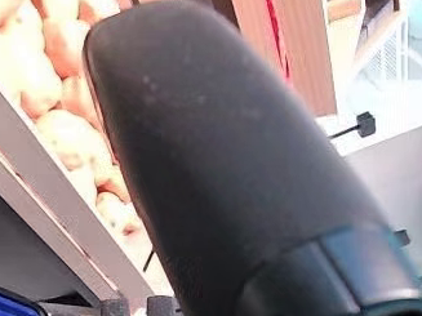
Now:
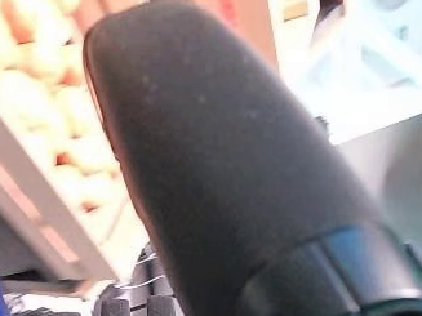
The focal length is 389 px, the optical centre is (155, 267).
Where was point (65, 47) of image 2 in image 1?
hidden
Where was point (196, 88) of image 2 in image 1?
on the gripper
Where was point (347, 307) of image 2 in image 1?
on the gripper
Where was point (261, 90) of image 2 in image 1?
on the gripper
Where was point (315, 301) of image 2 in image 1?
on the gripper
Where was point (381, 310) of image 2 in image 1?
on the gripper
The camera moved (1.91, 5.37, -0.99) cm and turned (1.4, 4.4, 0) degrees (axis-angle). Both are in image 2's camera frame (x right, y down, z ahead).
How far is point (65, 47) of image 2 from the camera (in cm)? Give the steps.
Same point in image 1: hidden, so can't triangulate
Depth: about 51.7 cm
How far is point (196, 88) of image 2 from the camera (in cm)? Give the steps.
Same point in image 1: it moves with the camera, so can't triangulate
Depth: about 7.0 cm
